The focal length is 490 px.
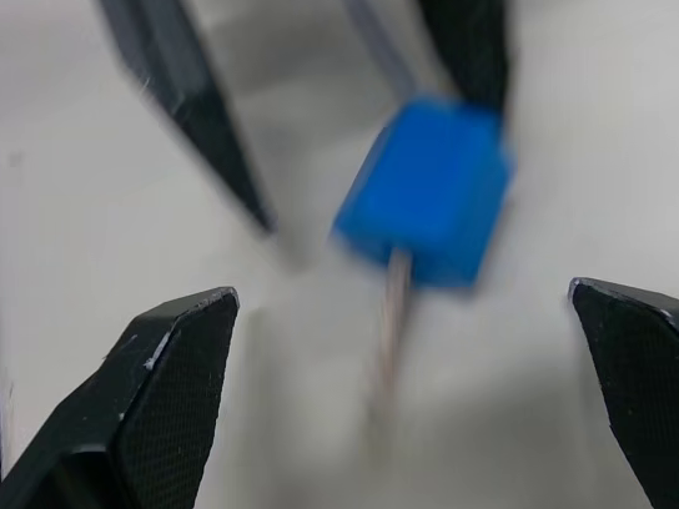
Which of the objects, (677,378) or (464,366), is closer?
(677,378)

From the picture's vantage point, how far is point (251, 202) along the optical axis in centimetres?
10.1

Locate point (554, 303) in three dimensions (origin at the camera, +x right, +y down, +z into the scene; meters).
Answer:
(0.047, 0.011, 0.103)

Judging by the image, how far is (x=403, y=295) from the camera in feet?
0.340

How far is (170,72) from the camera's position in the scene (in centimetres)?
8.6

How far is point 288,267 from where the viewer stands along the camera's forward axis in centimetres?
11.6

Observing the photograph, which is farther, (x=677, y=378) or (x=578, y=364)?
(x=578, y=364)

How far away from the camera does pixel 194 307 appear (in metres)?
0.083

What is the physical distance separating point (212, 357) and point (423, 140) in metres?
0.060

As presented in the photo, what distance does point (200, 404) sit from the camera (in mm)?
80

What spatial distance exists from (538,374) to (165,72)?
3.58 inches

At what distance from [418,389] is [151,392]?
5.6 cm

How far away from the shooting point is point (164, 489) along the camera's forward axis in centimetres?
6.6

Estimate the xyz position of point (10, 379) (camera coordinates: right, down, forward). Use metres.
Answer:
(-0.081, 0.031, 0.122)

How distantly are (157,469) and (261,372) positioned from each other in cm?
4.3

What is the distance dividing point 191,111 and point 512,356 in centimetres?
7.9

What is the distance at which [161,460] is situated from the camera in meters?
0.066

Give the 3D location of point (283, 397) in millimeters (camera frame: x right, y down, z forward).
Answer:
(-12, 30, 104)

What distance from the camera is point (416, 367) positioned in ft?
0.337

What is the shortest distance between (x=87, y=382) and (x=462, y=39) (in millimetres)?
95

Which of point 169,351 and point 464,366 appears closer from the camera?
point 169,351
